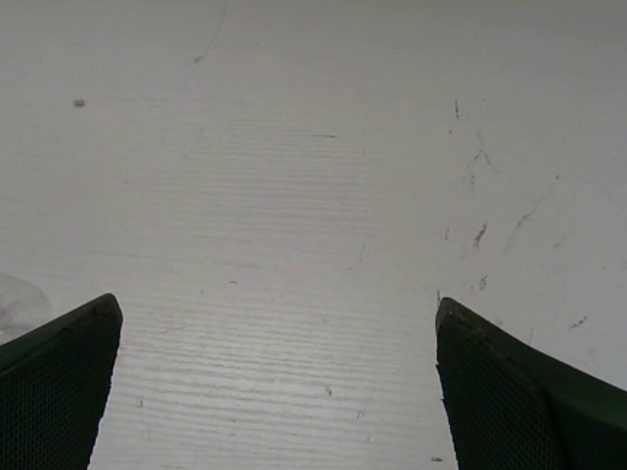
Input: When you look at this photo, can you tell me which of the two, the spot at (365, 409) or the spot at (164, 235), is positioned farther away from the camera that took it? Reply in plain English.
Output: the spot at (164, 235)
Input: For my depth test, please say which of the spot at (398, 430) and the spot at (77, 457) is the farther object. Reply in plain English.
Output: That's the spot at (398, 430).
Input: What's the depth of the spot at (283, 338) in this frame? Reply in plain English.
Output: 10.2 inches or so.
Input: What depth would a depth sensor at the camera report for the spot at (221, 203)? Reply in plain English.
Output: I'd say 11.6 inches.
Input: From this vantage point, how far off is the spot at (433, 95)? Reply in plain English.
Output: About 13.0 inches from the camera.
Input: Distance, the spot at (433, 95) to the spot at (77, 457)? Reply in plain English.
Output: Close to 10.8 inches.
